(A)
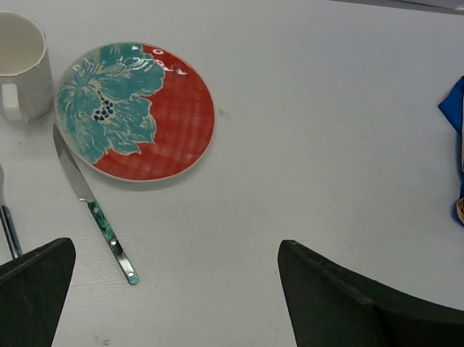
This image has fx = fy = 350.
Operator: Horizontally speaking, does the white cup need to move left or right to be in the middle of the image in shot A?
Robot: right
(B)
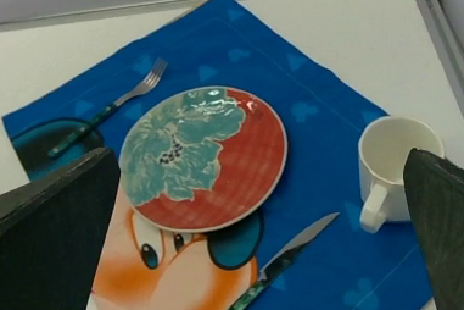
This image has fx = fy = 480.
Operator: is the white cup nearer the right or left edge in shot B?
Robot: right
